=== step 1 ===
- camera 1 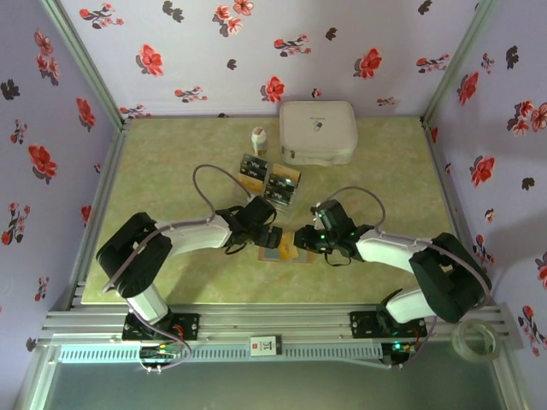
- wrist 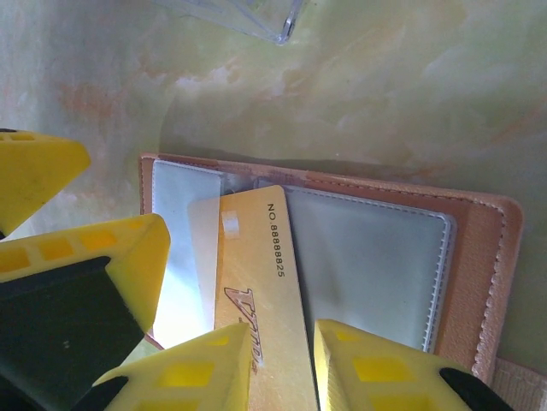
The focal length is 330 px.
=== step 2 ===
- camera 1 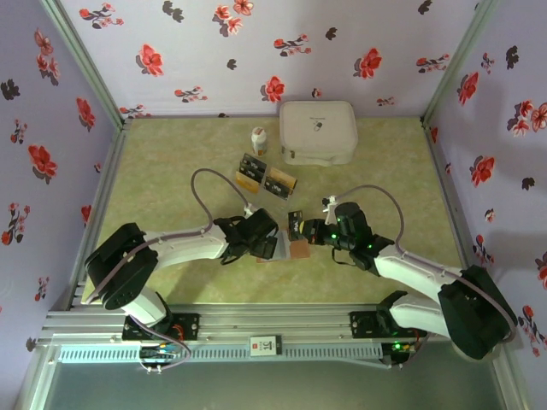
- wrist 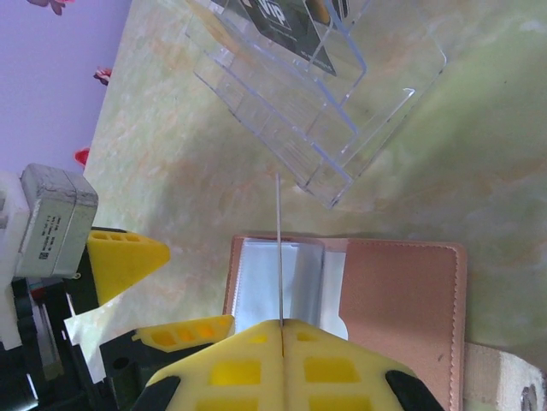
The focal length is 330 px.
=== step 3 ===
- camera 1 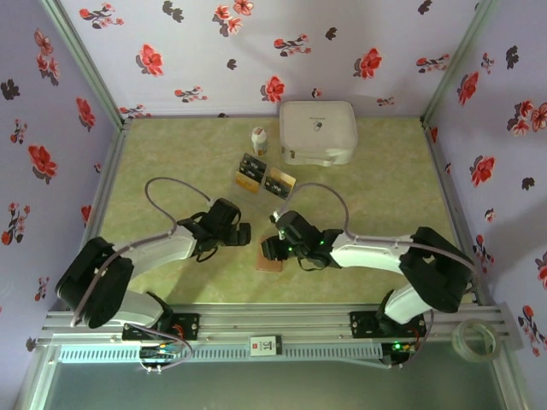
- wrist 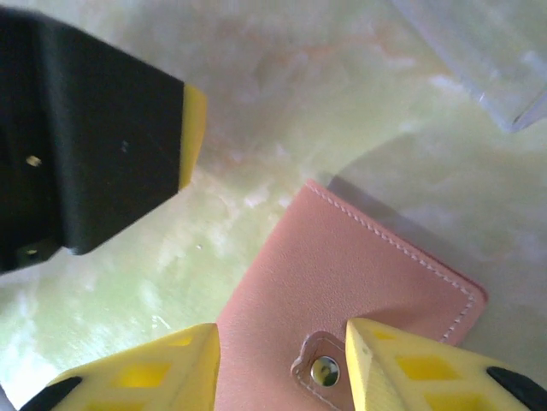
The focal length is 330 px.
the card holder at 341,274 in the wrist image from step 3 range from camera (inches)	5
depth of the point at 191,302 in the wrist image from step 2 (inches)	11
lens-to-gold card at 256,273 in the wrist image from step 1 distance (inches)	5
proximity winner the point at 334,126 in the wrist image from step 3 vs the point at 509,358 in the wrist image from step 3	point at 509,358 in the wrist image from step 3
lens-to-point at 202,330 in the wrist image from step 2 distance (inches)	7
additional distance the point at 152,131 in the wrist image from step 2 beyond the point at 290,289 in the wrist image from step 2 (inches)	9
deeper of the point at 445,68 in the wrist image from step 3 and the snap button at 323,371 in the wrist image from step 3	point at 445,68 in the wrist image from step 3
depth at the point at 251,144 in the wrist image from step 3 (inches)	6
